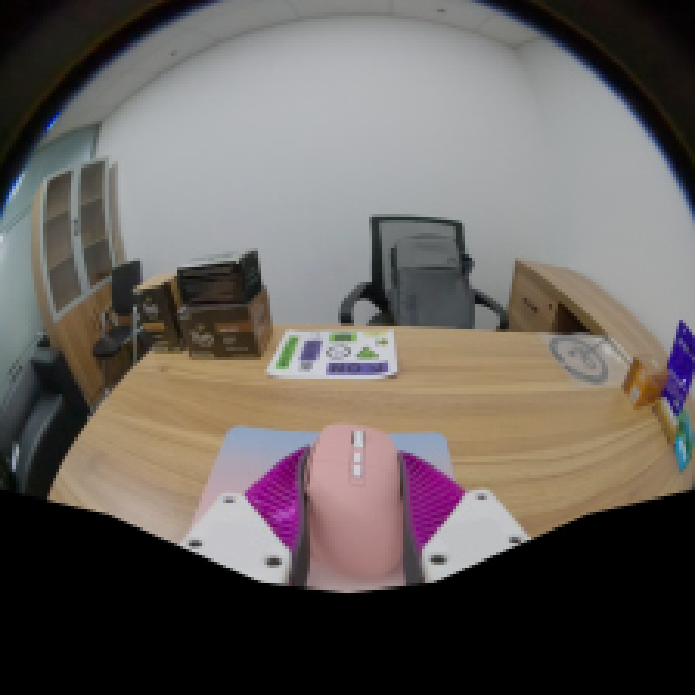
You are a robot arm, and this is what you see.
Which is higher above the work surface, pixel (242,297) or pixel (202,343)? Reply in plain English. It's pixel (242,297).
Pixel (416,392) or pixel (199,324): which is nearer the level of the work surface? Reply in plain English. Pixel (416,392) is lower.
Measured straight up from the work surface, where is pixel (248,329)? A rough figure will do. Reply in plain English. Its height is 6 cm.
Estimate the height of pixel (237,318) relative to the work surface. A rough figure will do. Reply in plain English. It's 8 cm up.
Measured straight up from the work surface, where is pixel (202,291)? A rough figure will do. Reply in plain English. Its height is 13 cm.
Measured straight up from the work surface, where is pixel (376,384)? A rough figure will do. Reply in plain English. It's 0 cm up.
